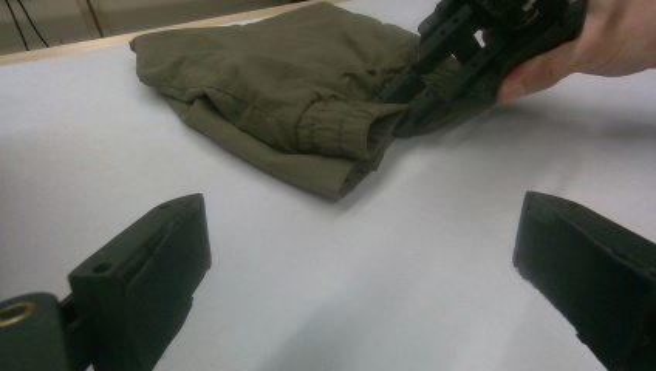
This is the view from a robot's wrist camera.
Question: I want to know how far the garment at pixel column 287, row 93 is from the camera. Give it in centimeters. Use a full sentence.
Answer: The camera sees the garment at pixel column 287, row 93 at a depth of 22.6 centimeters.

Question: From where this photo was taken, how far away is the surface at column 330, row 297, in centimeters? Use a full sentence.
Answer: The z-distance from the camera to the surface at column 330, row 297 is 15.6 centimeters.

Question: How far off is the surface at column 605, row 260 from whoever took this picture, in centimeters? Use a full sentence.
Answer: From the viewpoint of this photo, the surface at column 605, row 260 is 6.6 centimeters away.

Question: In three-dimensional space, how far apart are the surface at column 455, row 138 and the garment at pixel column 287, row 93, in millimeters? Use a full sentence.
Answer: The distance from the surface at column 455, row 138 to the garment at pixel column 287, row 93 is 132 millimeters.

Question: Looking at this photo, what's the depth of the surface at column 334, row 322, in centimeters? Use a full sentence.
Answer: The camera sees the surface at column 334, row 322 at a depth of 14.8 centimeters.

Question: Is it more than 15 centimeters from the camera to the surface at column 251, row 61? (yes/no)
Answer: Yes.

